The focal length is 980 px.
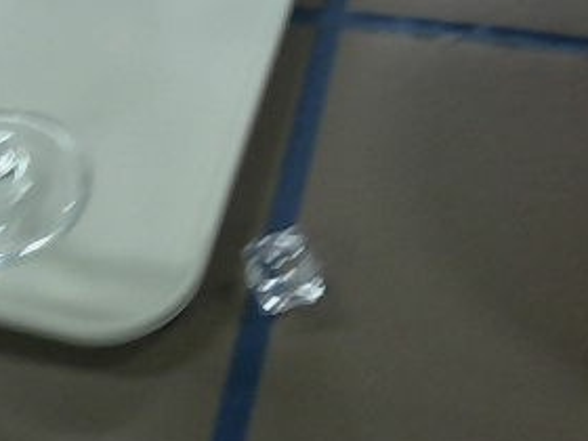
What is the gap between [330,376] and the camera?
30.9cm

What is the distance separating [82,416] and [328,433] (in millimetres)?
77

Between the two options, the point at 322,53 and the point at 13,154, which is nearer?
the point at 13,154

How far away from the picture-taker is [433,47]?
1.276 ft

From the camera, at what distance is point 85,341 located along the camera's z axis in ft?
1.02

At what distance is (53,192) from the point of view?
35.0 cm

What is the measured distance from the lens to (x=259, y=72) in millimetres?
380

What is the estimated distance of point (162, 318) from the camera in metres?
0.31

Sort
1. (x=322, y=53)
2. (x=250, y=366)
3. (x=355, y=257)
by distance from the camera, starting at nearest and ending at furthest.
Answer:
(x=250, y=366)
(x=355, y=257)
(x=322, y=53)

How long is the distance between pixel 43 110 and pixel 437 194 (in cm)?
15.4

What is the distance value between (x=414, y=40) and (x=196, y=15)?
0.290 ft

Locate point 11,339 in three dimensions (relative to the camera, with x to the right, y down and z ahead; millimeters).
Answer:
(-95, 40, 320)

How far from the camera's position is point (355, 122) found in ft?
1.21

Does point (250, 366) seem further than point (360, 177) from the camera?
No

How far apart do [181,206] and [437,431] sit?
0.12m

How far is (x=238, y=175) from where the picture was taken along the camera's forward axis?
0.36 m

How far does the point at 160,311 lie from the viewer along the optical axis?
0.31 m

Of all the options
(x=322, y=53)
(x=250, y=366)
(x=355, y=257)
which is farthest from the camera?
(x=322, y=53)

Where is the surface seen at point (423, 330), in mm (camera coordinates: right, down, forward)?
(40, 35, 318)

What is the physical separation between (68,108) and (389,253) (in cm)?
13.8

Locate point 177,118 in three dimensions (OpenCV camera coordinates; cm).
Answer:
(-4.4, -3.9, 37.0)

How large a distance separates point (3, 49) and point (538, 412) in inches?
9.83

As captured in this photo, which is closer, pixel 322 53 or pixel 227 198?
pixel 227 198
